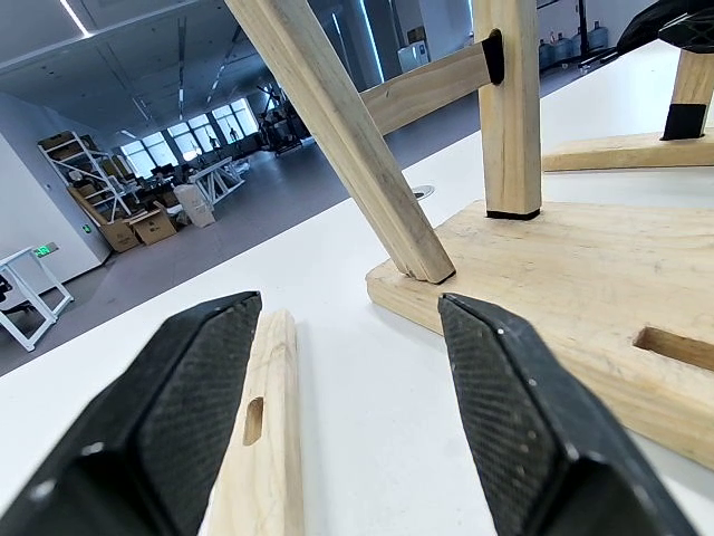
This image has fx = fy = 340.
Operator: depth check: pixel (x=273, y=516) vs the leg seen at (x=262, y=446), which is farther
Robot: the leg seen at (x=262, y=446)
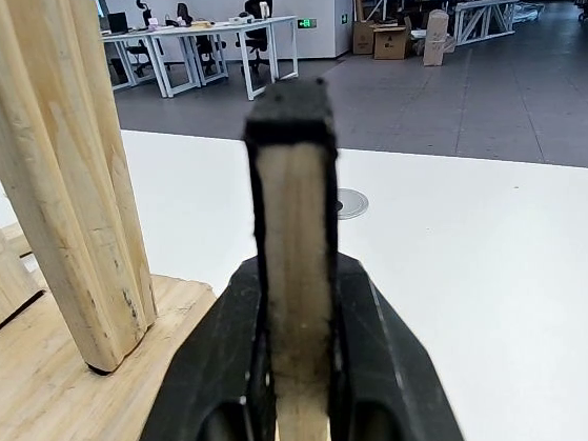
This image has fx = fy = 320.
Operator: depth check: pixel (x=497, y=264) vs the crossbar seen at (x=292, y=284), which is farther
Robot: pixel (x=497, y=264)
